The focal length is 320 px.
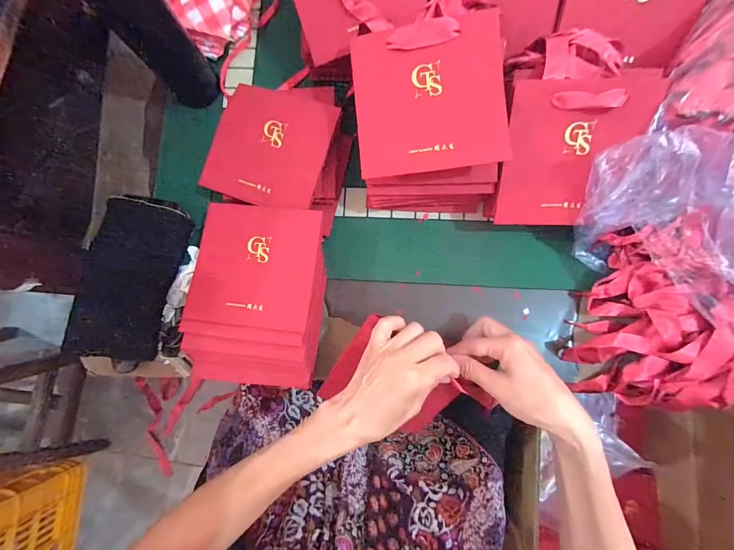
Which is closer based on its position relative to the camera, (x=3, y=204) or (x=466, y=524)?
(x=3, y=204)

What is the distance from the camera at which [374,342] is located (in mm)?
304

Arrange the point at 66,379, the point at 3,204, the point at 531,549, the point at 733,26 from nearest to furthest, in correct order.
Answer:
the point at 733,26 → the point at 3,204 → the point at 531,549 → the point at 66,379

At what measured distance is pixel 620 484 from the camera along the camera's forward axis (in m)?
0.690

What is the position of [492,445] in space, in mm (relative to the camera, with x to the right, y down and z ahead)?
(186, 252, 471)

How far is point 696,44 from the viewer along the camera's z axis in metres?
0.316

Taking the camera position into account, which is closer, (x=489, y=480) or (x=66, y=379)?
(x=489, y=480)

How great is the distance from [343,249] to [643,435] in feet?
2.499

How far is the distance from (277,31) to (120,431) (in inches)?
41.59

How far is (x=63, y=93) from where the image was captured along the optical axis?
1.239 feet

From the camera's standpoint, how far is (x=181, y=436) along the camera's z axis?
853 millimetres

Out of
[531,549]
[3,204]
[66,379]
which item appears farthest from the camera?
[66,379]

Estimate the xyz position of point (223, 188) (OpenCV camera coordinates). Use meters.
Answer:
(-0.174, -0.104, 0.384)

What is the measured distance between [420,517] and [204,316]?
364 millimetres

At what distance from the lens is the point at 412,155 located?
309mm

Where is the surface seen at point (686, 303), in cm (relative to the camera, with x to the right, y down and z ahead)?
(32.8, 3.0, 32.7)

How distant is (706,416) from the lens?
0.558 m

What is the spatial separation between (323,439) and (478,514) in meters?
0.293

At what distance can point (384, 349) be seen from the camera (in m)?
0.295

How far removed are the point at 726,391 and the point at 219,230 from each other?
22.74 inches

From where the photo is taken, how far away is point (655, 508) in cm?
63.1

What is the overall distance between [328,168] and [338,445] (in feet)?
0.994

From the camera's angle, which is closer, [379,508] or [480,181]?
[480,181]
